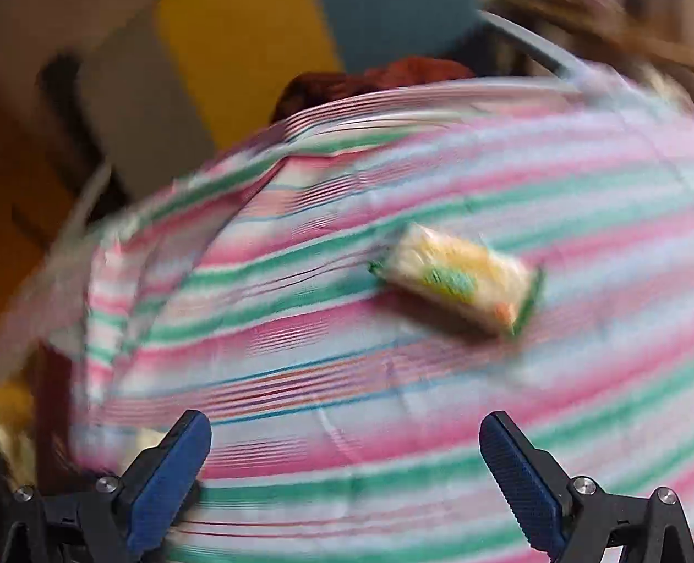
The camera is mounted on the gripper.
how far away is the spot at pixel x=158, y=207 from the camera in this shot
The photo places the spot at pixel x=158, y=207 at a depth of 35.9 centimetres.

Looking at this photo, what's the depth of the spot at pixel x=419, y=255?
The scene depth at the spot at pixel x=419, y=255 is 22.1 centimetres.

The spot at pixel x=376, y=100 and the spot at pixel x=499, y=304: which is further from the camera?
Of the two, the spot at pixel x=376, y=100 and the spot at pixel x=499, y=304, the farther is the spot at pixel x=376, y=100.

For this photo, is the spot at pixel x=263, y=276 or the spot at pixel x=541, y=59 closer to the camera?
When the spot at pixel x=263, y=276 and the spot at pixel x=541, y=59 are compared by distance to the camera, the closer is the spot at pixel x=263, y=276.

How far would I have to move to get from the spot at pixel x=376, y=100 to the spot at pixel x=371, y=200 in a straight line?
A straight line from the spot at pixel x=376, y=100 to the spot at pixel x=371, y=200 would be 14.0 centimetres long.

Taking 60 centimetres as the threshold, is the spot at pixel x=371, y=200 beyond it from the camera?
no

